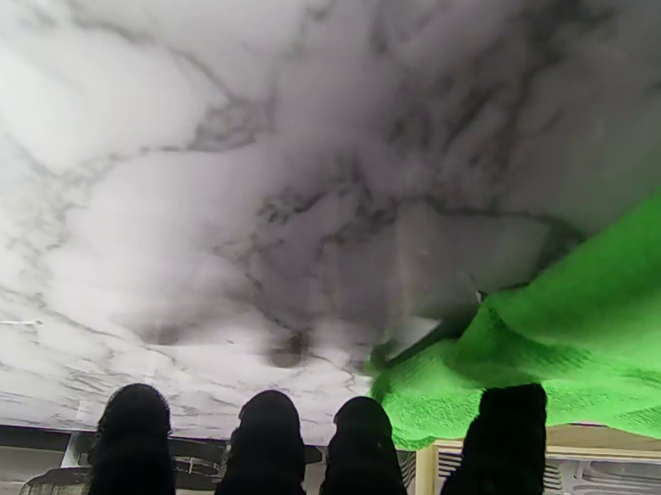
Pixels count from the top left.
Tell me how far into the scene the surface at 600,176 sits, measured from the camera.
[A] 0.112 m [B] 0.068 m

[B]

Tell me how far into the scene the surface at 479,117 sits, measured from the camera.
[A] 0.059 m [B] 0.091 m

[A]

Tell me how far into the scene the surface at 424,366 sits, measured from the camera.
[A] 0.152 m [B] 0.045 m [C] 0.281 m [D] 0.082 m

[A]

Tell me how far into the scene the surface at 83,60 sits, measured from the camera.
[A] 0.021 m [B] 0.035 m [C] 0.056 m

[C]

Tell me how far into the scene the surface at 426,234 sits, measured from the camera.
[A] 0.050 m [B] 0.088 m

[B]

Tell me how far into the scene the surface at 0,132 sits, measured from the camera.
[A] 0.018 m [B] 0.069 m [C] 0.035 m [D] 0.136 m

[B]

